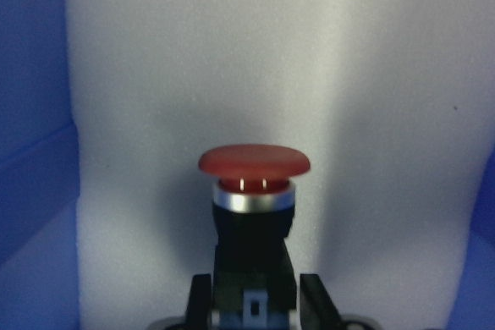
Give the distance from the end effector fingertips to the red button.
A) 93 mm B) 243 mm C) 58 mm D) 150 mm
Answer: C
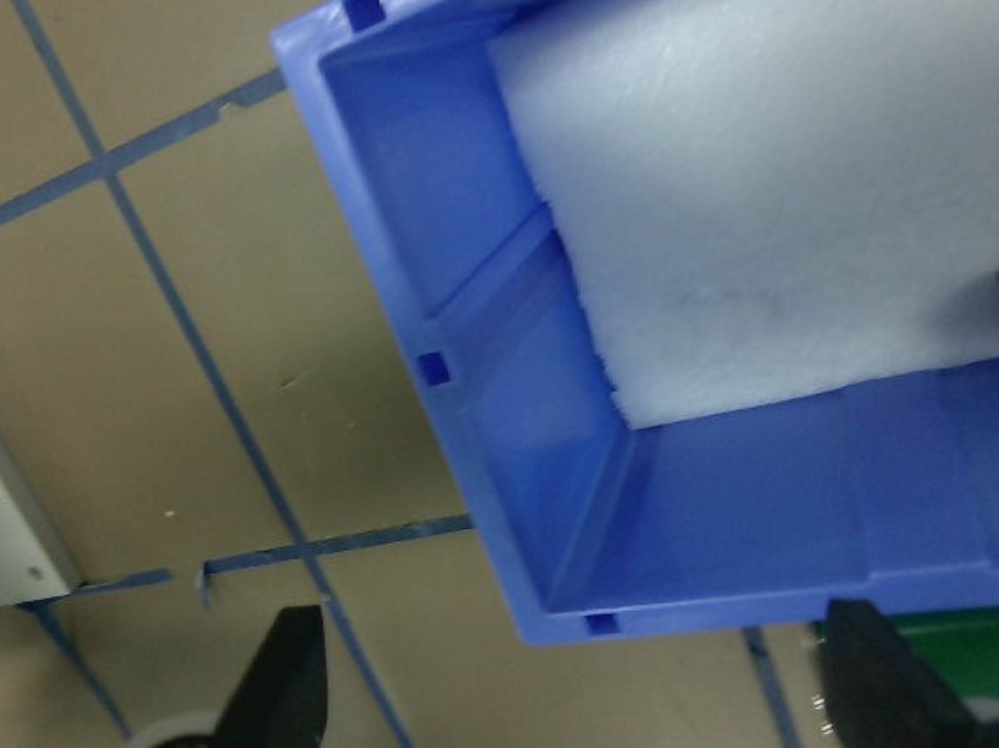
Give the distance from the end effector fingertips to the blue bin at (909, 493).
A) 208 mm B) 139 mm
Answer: B
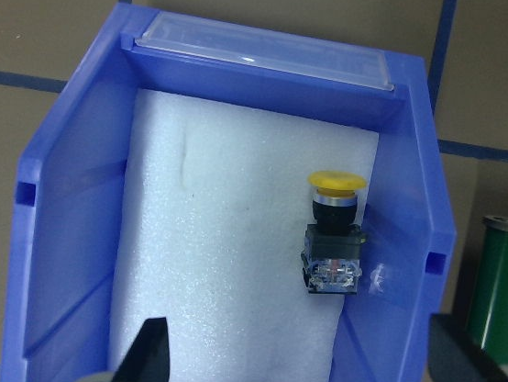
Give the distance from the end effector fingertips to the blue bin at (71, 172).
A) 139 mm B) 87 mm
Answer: A
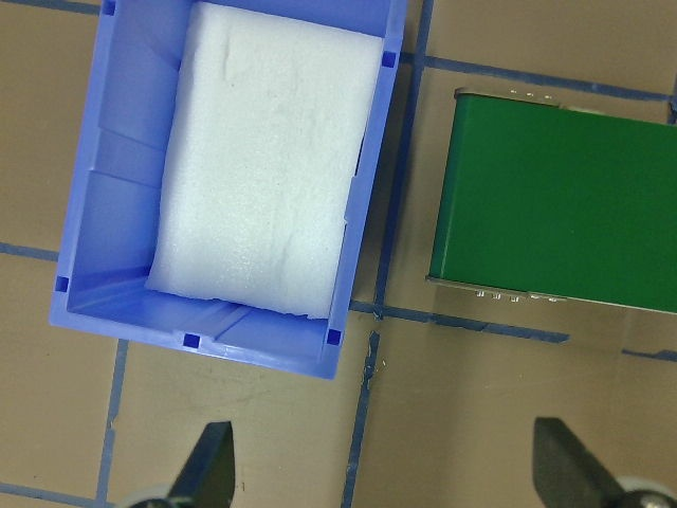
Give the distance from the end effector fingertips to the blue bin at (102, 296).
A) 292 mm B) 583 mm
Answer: A
